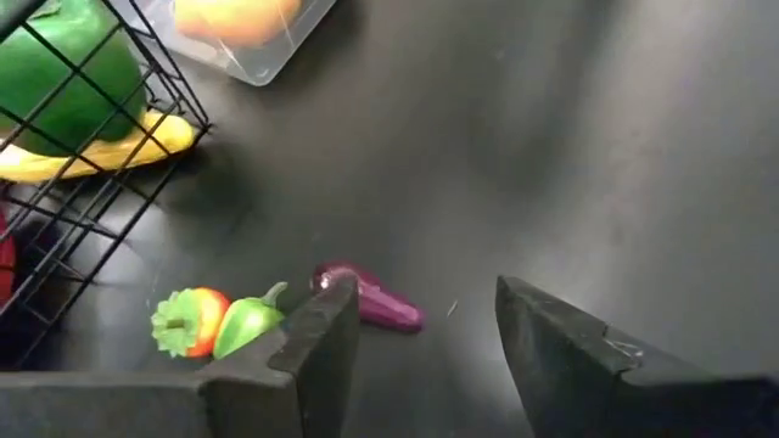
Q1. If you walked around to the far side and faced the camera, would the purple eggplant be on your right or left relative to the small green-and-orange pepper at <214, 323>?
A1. left

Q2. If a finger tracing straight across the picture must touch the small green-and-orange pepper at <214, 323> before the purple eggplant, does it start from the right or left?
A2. left

